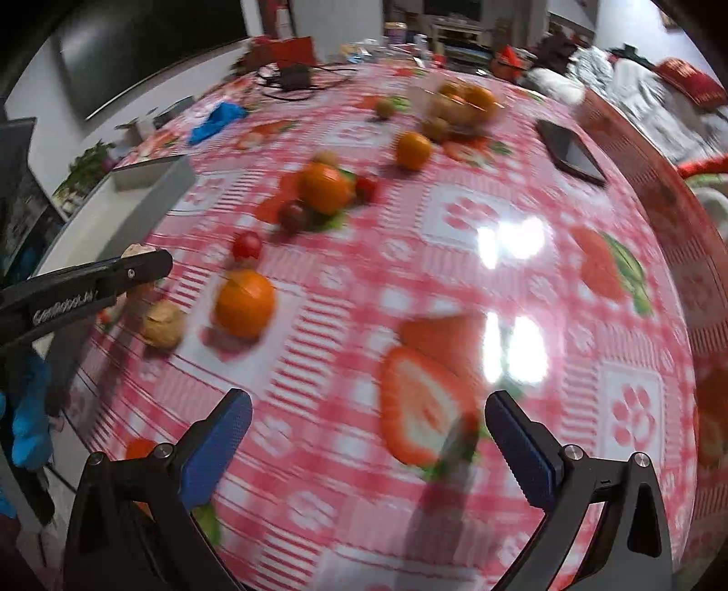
Question: How far does the camera sit from the tomato at pixel (247, 246)? It may not be in the frame, in which case answer "unknown".
Answer: 15.9 cm.

